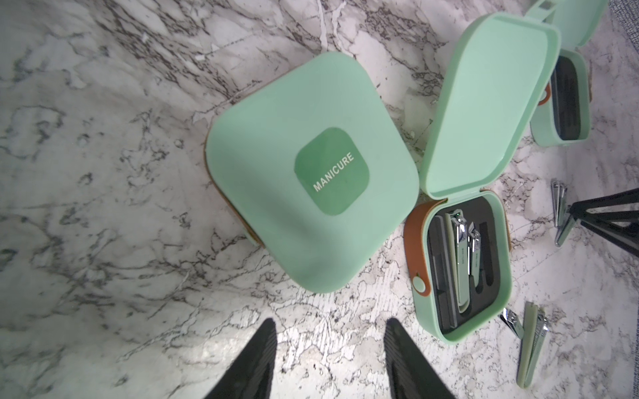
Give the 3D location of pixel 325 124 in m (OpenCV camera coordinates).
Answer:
(0.000, -0.040, 0.120)

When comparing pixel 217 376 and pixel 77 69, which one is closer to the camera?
pixel 77 69

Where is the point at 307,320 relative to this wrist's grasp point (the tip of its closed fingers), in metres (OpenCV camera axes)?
(-0.012, 0.020, 0.049)

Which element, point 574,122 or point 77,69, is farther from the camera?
point 574,122

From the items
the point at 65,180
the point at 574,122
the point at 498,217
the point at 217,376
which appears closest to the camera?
the point at 65,180

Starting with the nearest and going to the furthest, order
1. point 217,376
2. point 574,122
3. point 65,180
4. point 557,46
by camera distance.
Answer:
point 65,180 → point 217,376 → point 557,46 → point 574,122

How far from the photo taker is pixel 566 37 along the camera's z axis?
0.852ft

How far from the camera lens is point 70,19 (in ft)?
0.33

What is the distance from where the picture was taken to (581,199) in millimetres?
315

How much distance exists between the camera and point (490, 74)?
5.21 inches

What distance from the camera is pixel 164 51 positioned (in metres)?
0.11

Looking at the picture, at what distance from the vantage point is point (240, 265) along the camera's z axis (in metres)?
0.13

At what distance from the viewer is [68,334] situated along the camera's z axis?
0.323 feet

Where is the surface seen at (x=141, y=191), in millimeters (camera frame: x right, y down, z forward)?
(-91, -6, 110)

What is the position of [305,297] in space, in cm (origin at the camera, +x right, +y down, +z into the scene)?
(-1.3, 5.7, 14.4)

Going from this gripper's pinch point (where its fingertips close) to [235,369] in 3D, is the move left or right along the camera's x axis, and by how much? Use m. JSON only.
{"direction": "left", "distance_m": 0.027}

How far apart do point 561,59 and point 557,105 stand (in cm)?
5.7

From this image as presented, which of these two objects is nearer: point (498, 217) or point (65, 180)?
point (65, 180)

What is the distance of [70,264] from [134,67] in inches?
3.56

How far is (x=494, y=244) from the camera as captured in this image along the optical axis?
20.5 centimetres

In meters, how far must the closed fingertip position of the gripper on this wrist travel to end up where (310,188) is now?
0.06

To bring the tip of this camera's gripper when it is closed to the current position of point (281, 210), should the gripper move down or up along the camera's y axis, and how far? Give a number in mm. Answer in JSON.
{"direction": "up", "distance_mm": 47}

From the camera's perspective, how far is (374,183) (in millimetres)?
133

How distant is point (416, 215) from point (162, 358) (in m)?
0.18

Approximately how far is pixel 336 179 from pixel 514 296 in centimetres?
25.7

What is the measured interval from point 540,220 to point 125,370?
393 millimetres

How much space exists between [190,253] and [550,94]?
367 mm
